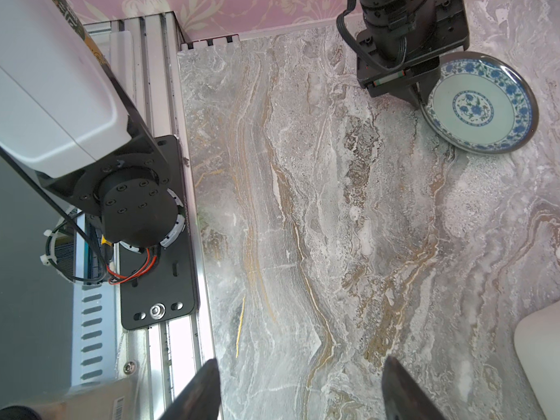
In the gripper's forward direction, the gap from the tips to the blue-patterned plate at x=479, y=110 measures 0.32 m.
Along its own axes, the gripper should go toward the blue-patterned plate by 0.24 m to the right and 0.04 m up.
